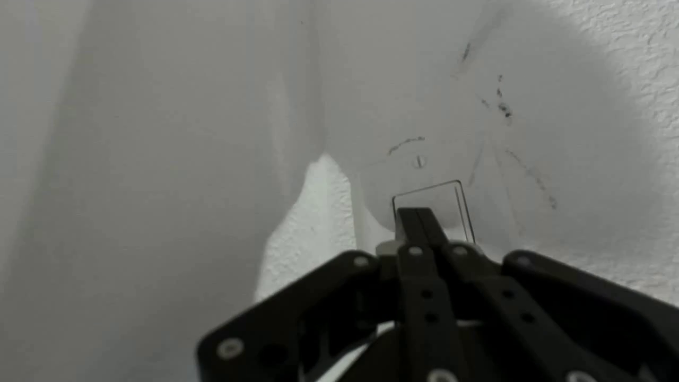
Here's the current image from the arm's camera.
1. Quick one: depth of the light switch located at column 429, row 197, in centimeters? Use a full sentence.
The camera is separated from the light switch located at column 429, row 197 by 18.7 centimeters.
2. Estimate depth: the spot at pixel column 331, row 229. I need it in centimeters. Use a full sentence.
Measured from the camera, the spot at pixel column 331, row 229 is 21.1 centimeters away.
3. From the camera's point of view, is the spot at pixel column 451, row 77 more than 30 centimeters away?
no
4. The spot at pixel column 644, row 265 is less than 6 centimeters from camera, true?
no
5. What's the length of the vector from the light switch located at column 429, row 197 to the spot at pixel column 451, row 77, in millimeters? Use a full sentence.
The Euclidean distance from the light switch located at column 429, row 197 to the spot at pixel column 451, row 77 measures 71 millimeters.
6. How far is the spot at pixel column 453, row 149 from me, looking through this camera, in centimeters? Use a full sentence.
In this image, the depth of the spot at pixel column 453, row 149 is roughly 19.3 centimeters.
